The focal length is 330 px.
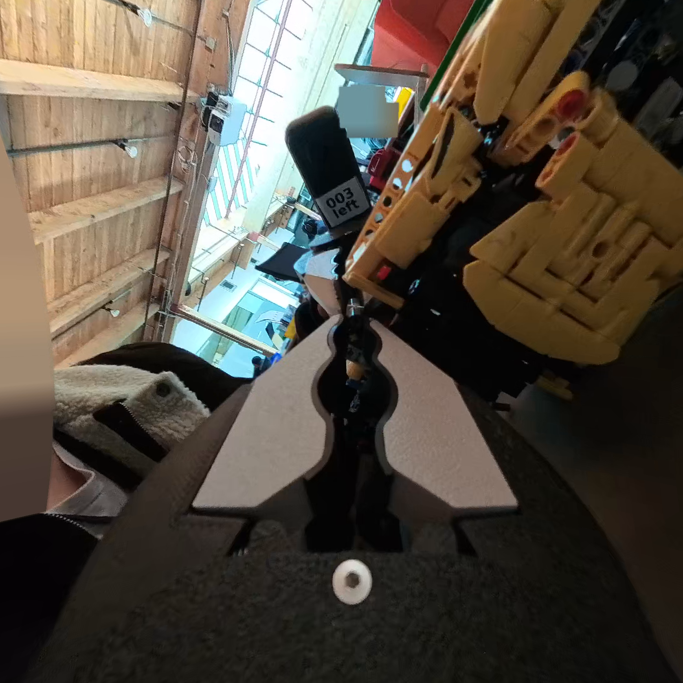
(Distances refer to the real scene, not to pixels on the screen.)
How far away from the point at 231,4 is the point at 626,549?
5.904 m

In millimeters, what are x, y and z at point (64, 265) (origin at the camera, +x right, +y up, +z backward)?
(-3102, 845, -3962)

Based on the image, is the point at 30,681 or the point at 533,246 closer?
the point at 30,681

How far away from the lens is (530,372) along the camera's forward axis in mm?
138

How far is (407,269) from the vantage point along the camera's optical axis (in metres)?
0.129

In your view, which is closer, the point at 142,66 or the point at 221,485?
the point at 221,485

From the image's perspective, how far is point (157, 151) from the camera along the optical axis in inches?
181.98

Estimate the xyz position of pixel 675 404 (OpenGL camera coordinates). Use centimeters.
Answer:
(12.0, -2.3, -10.9)

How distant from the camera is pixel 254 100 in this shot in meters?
5.207

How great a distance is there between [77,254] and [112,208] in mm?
707

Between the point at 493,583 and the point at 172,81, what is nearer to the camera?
the point at 493,583

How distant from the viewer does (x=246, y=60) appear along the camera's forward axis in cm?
481.4

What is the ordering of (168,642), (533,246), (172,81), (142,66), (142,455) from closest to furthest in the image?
(168,642) < (533,246) < (142,455) < (142,66) < (172,81)

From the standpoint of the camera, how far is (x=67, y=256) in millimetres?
3931

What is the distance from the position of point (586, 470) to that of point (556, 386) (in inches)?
1.41

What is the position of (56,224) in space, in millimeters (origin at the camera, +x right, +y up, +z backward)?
(-2745, 1127, -3429)

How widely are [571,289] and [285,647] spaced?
0.115 m

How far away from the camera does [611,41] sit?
0.097 metres

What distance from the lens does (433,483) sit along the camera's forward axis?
0.215 feet

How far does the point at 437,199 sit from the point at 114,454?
14.17 inches

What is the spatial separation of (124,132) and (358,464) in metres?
5.059

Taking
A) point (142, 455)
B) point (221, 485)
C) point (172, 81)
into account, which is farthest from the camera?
point (172, 81)

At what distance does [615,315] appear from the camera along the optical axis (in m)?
0.104
